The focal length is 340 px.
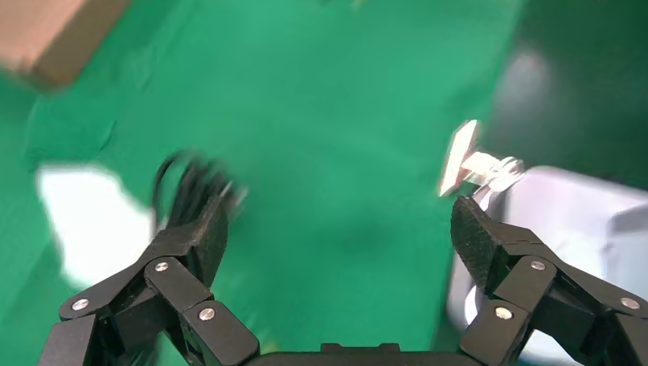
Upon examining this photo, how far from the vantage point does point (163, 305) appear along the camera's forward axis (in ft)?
0.322

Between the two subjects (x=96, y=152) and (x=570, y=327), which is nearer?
(x=570, y=327)

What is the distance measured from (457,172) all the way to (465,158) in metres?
0.020

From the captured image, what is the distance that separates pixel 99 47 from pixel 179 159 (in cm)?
17.8

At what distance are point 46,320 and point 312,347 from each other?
0.845 feet

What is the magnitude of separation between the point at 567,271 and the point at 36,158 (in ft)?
1.546

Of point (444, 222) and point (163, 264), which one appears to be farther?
point (444, 222)

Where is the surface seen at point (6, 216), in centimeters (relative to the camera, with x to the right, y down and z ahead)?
(-32.1, 3.4, 34.5)

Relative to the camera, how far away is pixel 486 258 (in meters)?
0.126

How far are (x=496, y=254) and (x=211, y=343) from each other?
96mm

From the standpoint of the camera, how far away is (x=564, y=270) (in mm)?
106

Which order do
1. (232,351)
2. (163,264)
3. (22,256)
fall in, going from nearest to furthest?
1. (232,351)
2. (163,264)
3. (22,256)

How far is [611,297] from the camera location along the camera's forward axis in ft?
0.315

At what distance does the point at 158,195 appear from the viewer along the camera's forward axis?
0.372 metres

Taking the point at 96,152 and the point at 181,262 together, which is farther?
the point at 96,152

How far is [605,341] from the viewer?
9.2 centimetres

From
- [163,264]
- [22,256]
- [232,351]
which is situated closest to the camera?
[232,351]

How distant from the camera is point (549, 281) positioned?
100mm

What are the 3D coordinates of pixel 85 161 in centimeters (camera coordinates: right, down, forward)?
(-26.4, -2.4, 37.6)

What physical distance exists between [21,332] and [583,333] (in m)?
0.435

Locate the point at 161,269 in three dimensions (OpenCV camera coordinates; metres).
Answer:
(-0.049, 0.026, 0.103)

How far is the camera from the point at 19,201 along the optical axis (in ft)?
1.153

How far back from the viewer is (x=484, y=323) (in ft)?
0.272
